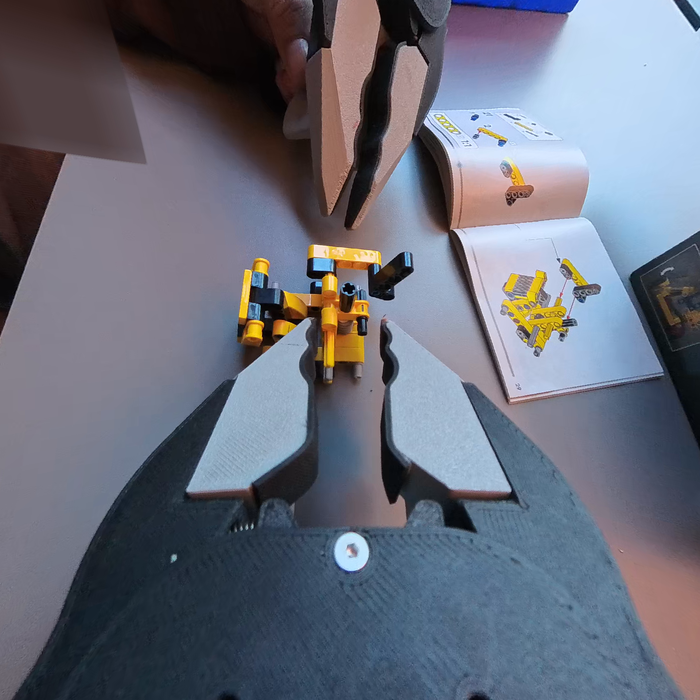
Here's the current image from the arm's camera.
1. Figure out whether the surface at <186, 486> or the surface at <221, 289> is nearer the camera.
surface at <186, 486>
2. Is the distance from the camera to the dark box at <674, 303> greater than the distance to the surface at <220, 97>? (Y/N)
N
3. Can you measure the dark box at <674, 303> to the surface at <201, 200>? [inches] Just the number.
11.8
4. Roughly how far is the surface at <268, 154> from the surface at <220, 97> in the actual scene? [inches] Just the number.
2.8
